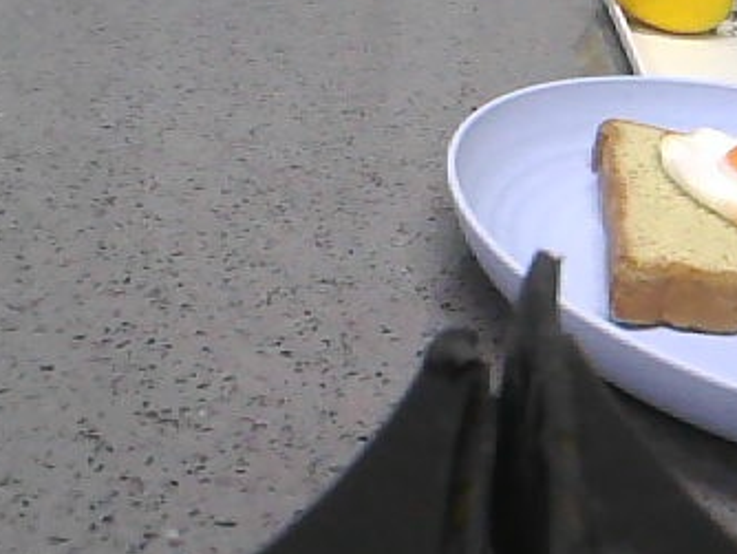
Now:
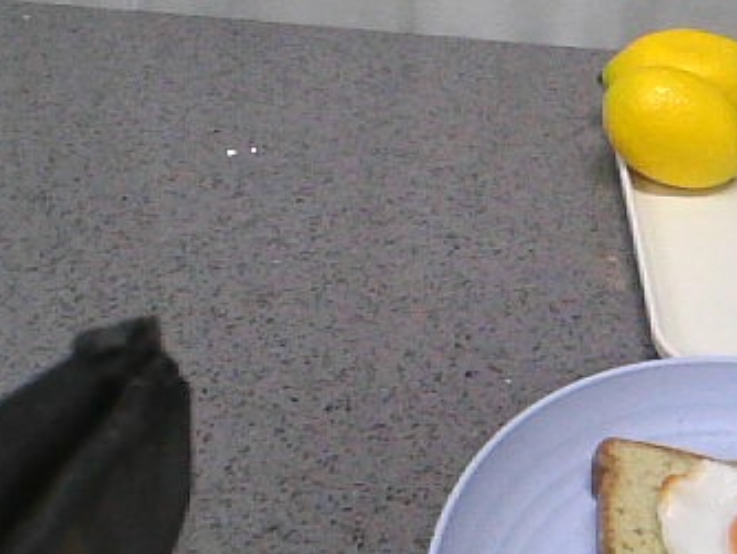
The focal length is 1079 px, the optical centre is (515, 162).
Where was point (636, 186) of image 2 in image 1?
[628, 22]
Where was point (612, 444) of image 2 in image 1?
[615, 122]
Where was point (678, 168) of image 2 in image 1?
[668, 3]
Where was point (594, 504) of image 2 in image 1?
[596, 177]
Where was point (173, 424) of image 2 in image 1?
on the gripper
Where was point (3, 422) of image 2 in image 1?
on the gripper
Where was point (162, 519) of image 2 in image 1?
on the gripper
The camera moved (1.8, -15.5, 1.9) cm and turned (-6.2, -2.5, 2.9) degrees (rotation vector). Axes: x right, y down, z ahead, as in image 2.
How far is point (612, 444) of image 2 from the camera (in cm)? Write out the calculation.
In image 1: (615, 122)
Lens distortion: small
Without the rotation = (615, 122) rotated by (6.2, 2.5, -2.9) degrees = (659, -3)
Shift in y = -3 - 444 = -447 px
Pixels from centre = -3 - 162 = -165 px
Depth = (focal length * move down - pixels from centre * move ahead) / shift = (1079 * (-15.5) - (-165) * 1.9) / (-447) = (-16724.5 - (-313.5)) / (-447) = -16411 / (-447) = 36.7 cm
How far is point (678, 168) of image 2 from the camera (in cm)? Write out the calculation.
In image 1: (668, 3)
Lens distortion: small
Without the rotation = (668, 3) rotated by (6.2, 2.5, -2.9) degrees = (709, -129)
Shift in y = -129 - 168 = -297 px
Pixels from centre = -129 - 162 = -291 px
Depth = (focal length * move down - pixels from centre * move ahead) / shift = (1079 * (-15.5) - (-291) * 1.9) / (-297) = (-16724.5 - (-552.9)) / (-297) = -16171.6 / (-297) = 54.4 cm
